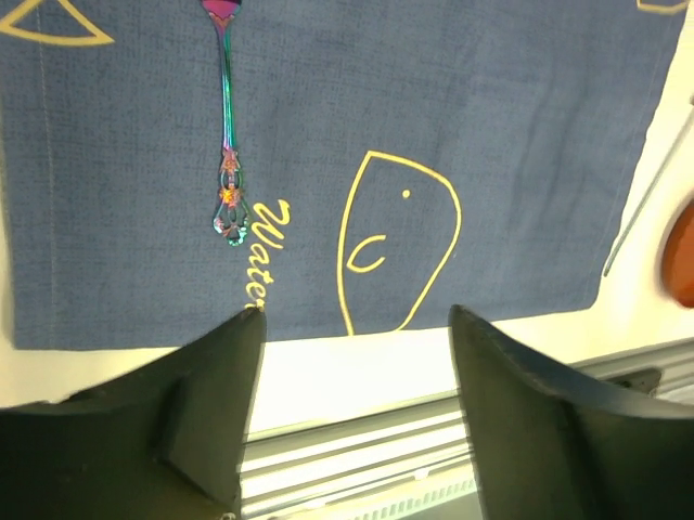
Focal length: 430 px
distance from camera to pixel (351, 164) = 31 cm
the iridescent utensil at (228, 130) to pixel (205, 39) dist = 5 cm
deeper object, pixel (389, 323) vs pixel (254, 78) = pixel (389, 323)
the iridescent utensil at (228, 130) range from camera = 26 cm
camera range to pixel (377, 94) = 30 cm
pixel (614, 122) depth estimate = 41 cm
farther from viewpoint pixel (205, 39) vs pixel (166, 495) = pixel (205, 39)
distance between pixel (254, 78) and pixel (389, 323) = 22 cm
